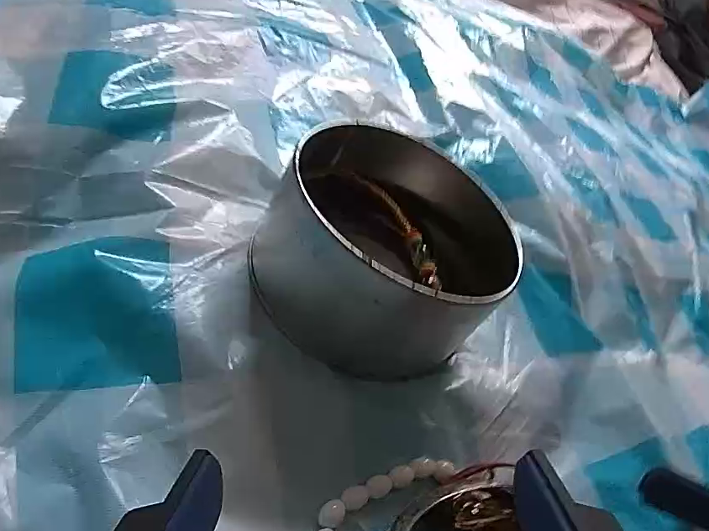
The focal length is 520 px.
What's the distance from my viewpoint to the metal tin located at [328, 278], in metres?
0.165
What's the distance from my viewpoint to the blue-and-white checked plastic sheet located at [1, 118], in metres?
0.156
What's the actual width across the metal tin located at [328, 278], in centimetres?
8.6
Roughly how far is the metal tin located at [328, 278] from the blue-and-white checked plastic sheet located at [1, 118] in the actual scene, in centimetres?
14.8
